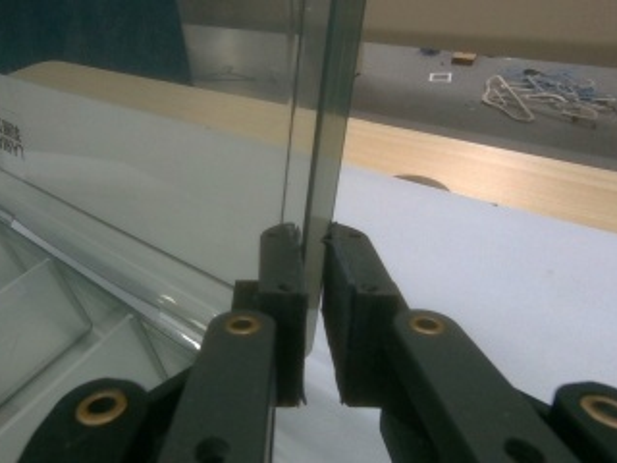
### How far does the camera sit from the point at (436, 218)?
21.8 centimeters

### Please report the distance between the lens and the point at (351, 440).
13.6 centimeters

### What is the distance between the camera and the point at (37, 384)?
15.0 centimeters

